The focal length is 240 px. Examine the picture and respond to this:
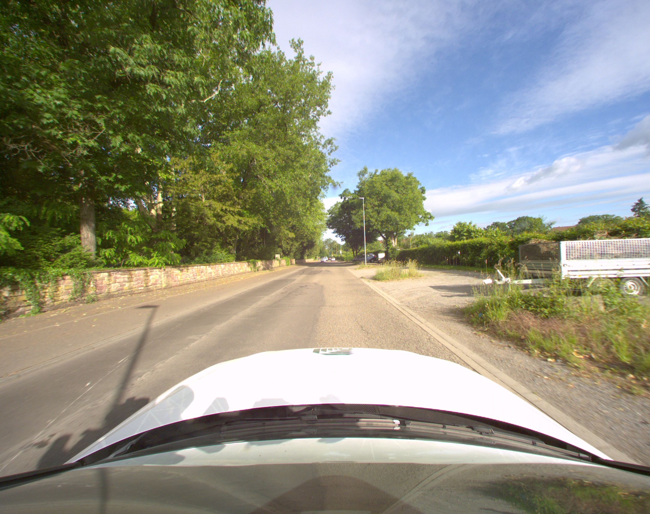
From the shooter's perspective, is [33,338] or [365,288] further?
[365,288]

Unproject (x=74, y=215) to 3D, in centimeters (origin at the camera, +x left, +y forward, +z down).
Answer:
(1034, 985, -159)

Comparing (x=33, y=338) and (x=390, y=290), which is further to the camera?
(x=390, y=290)

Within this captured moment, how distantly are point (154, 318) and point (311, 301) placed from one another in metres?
4.42

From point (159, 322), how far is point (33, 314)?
185 inches

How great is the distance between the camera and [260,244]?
128ft

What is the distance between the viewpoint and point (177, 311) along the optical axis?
690 centimetres

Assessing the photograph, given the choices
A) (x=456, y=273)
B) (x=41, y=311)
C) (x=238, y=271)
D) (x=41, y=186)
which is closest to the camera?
(x=41, y=311)

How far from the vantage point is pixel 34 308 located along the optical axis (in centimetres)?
732

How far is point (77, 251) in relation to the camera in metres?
9.24

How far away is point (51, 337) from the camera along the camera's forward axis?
15.9 feet

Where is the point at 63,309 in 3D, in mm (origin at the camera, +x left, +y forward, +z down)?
(8718, 7953, 1737)

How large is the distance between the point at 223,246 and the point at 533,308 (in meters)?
25.6

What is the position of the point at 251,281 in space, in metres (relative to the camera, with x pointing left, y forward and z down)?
(5.12, 15.89, 1.67)

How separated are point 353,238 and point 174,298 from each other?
4541cm

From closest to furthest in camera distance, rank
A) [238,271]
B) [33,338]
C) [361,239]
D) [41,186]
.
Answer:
[33,338], [41,186], [238,271], [361,239]

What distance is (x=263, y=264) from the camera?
105 feet

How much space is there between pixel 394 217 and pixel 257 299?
973 inches

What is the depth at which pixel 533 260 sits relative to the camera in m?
7.06

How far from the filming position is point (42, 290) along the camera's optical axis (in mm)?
7449

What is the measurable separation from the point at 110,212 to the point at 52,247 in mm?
8203

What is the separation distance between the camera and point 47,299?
7.68 m

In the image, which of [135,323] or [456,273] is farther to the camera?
[456,273]
